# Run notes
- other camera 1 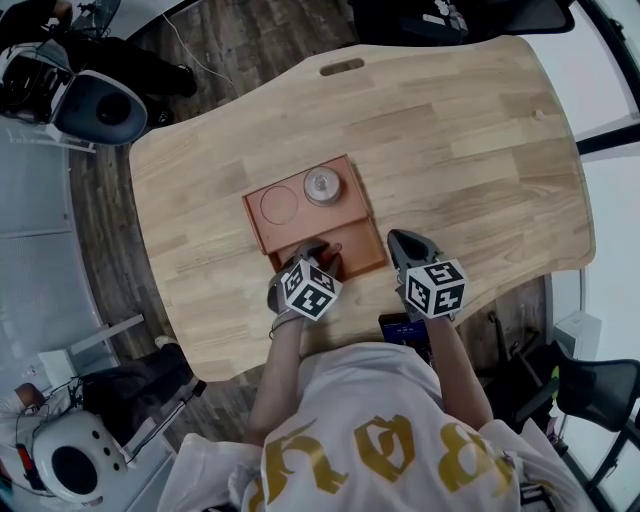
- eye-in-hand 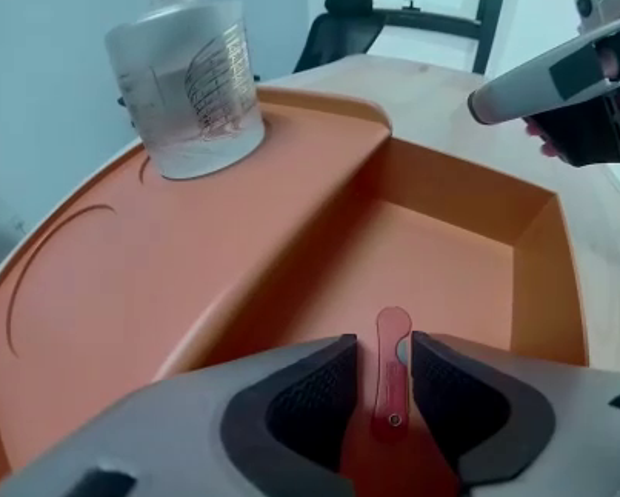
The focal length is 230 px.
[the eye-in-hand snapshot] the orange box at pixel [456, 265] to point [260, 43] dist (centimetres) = 179.5
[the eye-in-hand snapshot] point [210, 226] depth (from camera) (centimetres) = 8.8
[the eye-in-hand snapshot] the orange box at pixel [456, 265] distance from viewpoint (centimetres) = 13.0
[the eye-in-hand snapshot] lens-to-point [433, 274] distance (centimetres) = 12.9
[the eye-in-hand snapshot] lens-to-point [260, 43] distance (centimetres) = 123.4
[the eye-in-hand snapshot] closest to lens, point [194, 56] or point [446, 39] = point [194, 56]
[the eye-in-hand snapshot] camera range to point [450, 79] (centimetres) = 43.9
